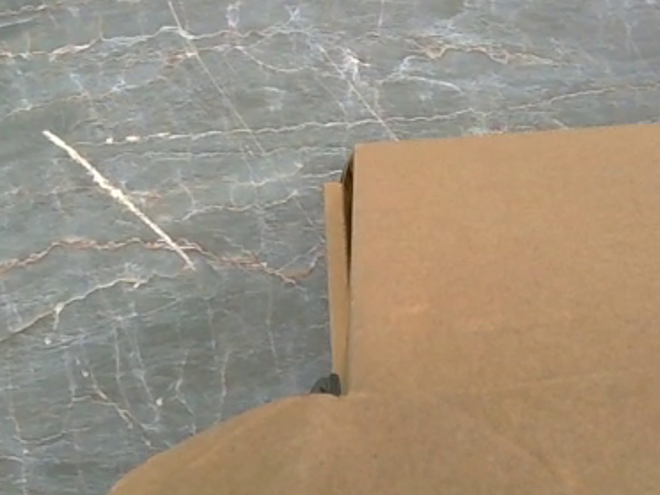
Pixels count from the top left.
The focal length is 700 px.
From the lens, the point at (359, 89) is about 0.237 metres away.
Relative to the camera, the point at (243, 114) sits at a depth of 0.231 metres.
For the point at (327, 251) versus the point at (66, 451), the deeper object is the point at (327, 251).
Along the camera's viewing axis, the point at (368, 169) is 0.180 metres out.
